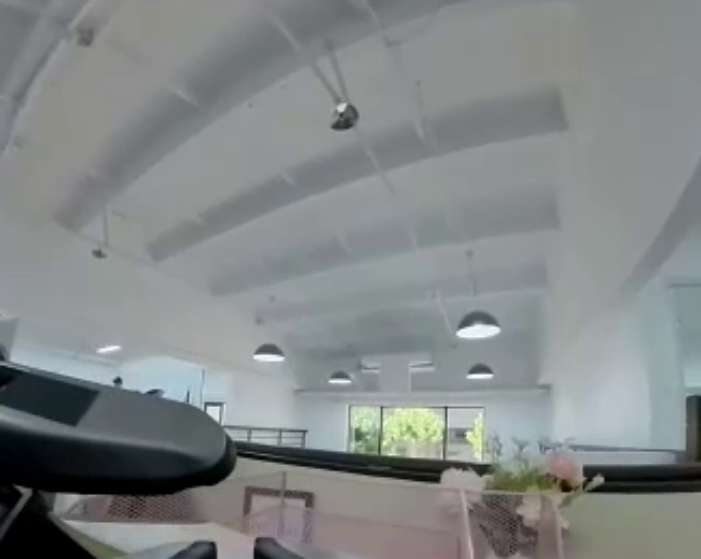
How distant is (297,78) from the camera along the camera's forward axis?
8.045 ft

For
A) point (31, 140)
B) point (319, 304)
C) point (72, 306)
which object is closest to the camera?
point (31, 140)

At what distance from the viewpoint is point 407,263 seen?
483.9 centimetres

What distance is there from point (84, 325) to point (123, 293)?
0.777 meters

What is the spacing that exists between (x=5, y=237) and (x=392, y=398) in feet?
22.598

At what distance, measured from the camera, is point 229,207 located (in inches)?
154.98

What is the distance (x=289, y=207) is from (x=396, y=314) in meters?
2.835

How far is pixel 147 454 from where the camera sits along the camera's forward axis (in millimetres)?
61

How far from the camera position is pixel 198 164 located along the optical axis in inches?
127.35

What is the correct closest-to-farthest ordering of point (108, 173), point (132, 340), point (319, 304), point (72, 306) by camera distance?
1. point (108, 173)
2. point (72, 306)
3. point (132, 340)
4. point (319, 304)

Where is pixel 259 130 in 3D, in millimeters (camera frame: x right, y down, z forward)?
(-766, -1427, 3010)

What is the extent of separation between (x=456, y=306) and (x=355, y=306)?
1.648 metres

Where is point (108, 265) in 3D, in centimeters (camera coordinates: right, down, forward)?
(-341.6, -40.5, 395.8)

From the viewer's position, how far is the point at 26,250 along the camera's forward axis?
2993mm

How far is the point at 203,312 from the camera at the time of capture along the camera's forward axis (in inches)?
206.09

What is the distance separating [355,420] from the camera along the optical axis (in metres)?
5.994

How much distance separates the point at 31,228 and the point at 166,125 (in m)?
2.520

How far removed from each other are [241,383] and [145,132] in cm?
437.2

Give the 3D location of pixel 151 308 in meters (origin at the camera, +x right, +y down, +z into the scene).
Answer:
(-3.070, 0.324, 4.493)

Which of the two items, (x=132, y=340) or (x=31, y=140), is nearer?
(x=31, y=140)

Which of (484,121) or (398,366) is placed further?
(398,366)

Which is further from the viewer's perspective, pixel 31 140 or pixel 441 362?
pixel 441 362

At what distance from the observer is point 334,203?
3.990 meters
